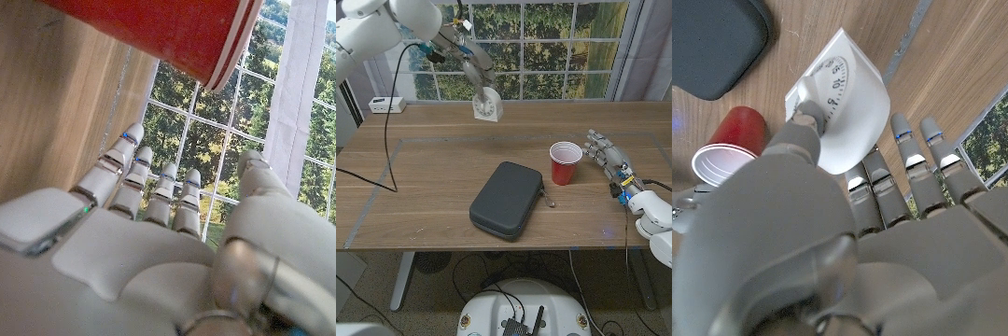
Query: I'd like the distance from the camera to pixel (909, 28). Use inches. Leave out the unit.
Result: 13.8
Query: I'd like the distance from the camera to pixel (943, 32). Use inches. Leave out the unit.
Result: 13.8
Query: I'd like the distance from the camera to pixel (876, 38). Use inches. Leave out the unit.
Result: 14.3
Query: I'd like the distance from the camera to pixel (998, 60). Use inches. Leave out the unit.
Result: 15.0
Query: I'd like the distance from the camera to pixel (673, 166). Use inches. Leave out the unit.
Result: 22.2
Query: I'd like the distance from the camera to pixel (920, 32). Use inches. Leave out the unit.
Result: 13.9
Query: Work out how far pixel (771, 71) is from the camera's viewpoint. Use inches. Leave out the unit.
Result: 16.1
